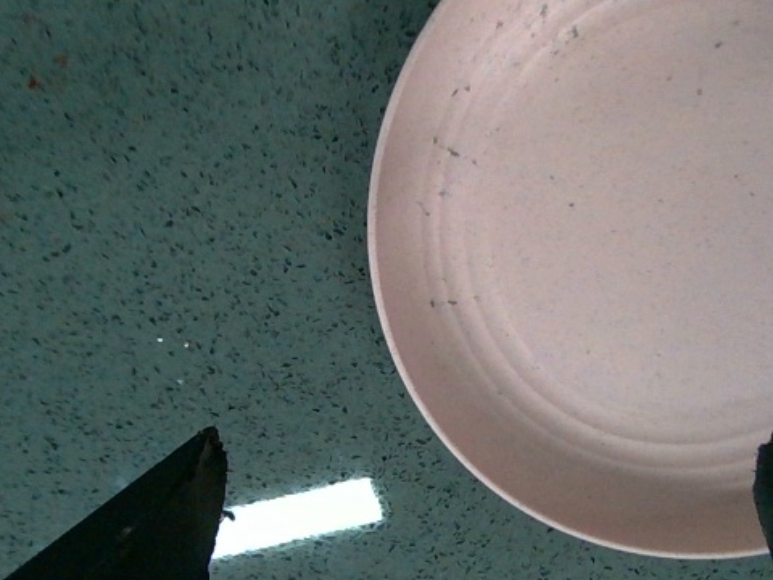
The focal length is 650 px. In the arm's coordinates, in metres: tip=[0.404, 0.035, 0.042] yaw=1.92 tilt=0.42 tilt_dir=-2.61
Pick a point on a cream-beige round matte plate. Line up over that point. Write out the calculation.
Cream-beige round matte plate: pixel (659, 218)
Going straight down, the gripper lands at: (481, 339)
Offset right in the picture: about 0.060 m
Offset up in the picture: about 0.044 m
Picture right, in the arm's axes = (cos(yaw), sin(yaw)) = (cos(1.92), sin(1.92)) = (-0.342, 0.940)
Picture up, in the arm's axes = (-sin(yaw), cos(yaw)) = (-0.940, -0.342)
Move = offset right * picture right + offset up * picture up = 0.060 * (-0.342, 0.940) + 0.044 * (-0.940, -0.342) = (-0.062, 0.041) m
Target = tip + move = (0.404, 0.035) + (-0.062, 0.041) = (0.342, 0.076) m
Length of the move = sqrt((-0.062)^2 + 0.041^2) = 0.074 m
Lined up before the move (within 0.02 m)? 0.074 >= 0.02, so no
